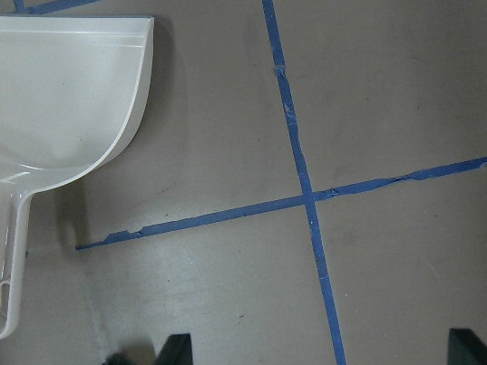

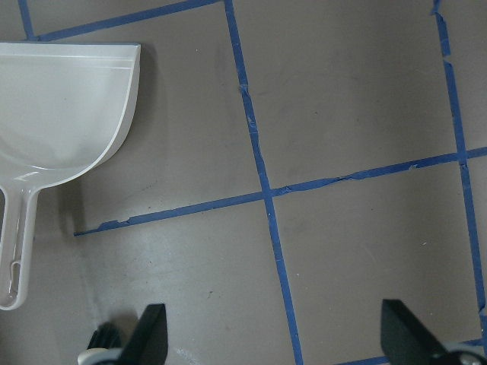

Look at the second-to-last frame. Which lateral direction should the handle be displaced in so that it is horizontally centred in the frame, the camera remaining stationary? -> right
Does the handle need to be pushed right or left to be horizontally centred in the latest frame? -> right
